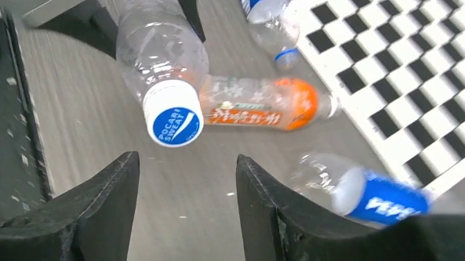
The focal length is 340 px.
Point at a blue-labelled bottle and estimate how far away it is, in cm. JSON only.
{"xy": [357, 192], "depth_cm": 35.5}
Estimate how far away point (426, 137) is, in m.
0.46
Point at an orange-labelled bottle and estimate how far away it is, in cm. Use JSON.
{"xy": [279, 103], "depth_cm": 38.6}
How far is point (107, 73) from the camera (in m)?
0.44
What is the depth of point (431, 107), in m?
0.48
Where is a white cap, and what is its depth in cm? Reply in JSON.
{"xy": [170, 103], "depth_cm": 16.9}
